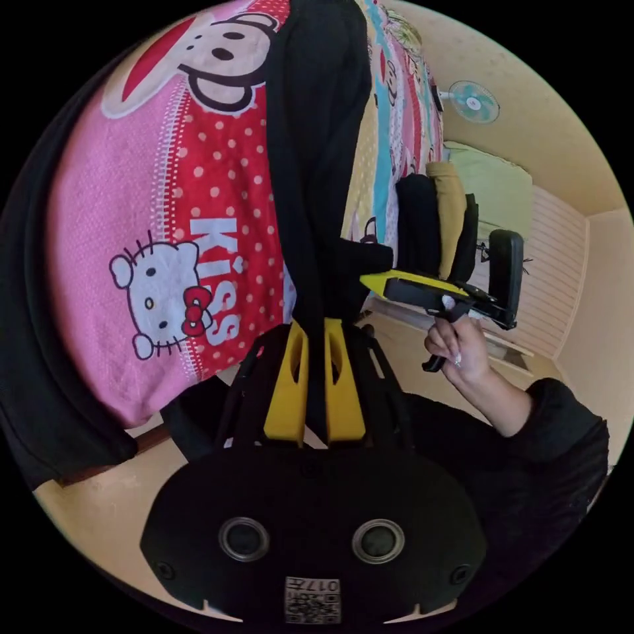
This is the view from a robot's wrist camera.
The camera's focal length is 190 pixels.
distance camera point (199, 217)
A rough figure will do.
9 centimetres

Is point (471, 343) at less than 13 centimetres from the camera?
No

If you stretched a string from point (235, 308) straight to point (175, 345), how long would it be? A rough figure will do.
5 centimetres

